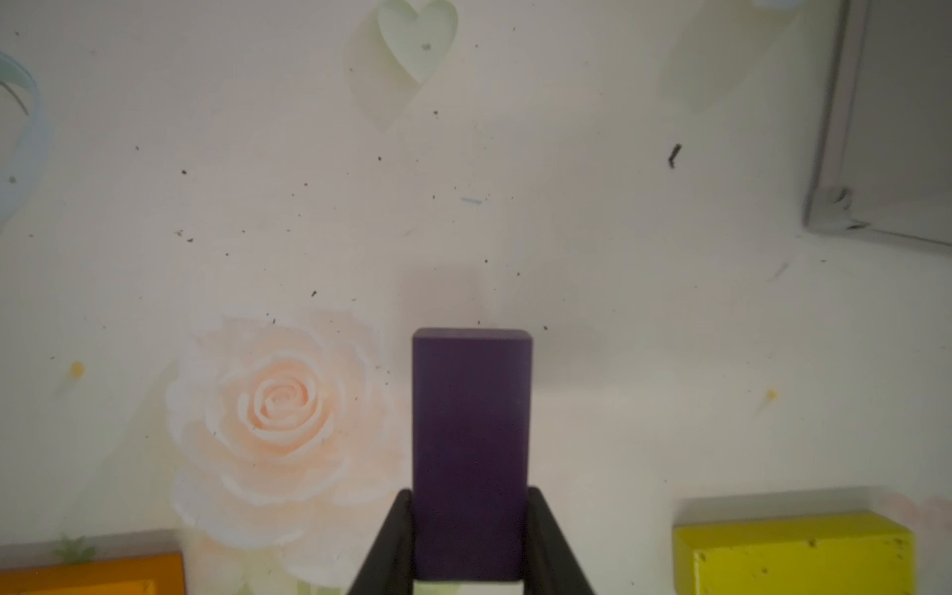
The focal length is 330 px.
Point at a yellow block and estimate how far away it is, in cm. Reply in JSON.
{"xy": [838, 554], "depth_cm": 13.3}
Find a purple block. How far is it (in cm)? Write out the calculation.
Pixel: (471, 364)
Edge pixels: (413, 455), (527, 455)
Size in the image = 527 - 413 = 114 px
Physical size ≈ 2.9 cm
Distance = focal length × physical size / size in the image = 330 × 2.9 / 114 = 8.4 cm
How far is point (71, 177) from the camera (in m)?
0.139
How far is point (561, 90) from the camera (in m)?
0.141
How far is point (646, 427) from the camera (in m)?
0.145
